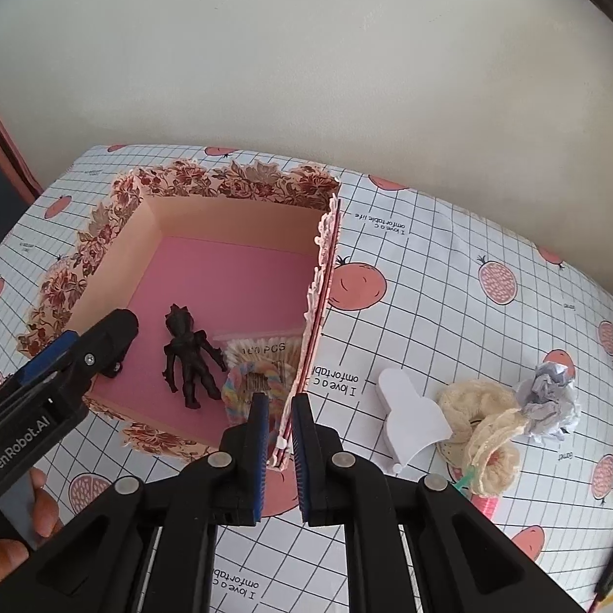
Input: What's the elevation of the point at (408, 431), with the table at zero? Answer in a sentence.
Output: Measured up from the table, the point at (408, 431) is at 2.3 cm.
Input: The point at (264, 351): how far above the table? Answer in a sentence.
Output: Relative to the table, the height of the point at (264, 351) is 2.8 cm.
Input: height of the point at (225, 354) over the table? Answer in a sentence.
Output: Measured up from the table, the point at (225, 354) is at 2.0 cm.
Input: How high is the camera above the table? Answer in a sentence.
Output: The camera is 27.1 cm above the table.
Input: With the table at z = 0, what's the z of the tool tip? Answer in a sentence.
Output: The tool tip's height over the table is 13.9 cm.
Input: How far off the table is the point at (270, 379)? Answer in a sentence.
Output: Measured up from the table, the point at (270, 379) is at 3.7 cm.
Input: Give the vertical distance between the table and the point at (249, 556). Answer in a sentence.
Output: Relative to the table, the height of the point at (249, 556) is 0.0 cm.
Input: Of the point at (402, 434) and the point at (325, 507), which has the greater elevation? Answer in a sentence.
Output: The one that's higher is the point at (325, 507).
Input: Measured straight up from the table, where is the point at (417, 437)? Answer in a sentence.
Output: Measured up from the table, the point at (417, 437) is at 2.4 cm.
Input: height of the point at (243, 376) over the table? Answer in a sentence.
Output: The point at (243, 376) is 3.7 cm above the table.
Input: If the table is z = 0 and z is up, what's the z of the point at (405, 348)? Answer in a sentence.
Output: Relative to the table, the height of the point at (405, 348) is 0.0 cm.
